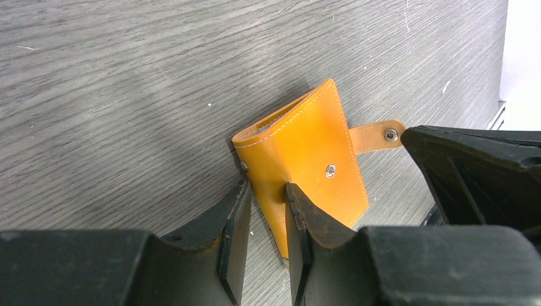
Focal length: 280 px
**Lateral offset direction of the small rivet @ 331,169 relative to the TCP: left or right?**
right

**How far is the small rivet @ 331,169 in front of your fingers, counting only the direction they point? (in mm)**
20 mm

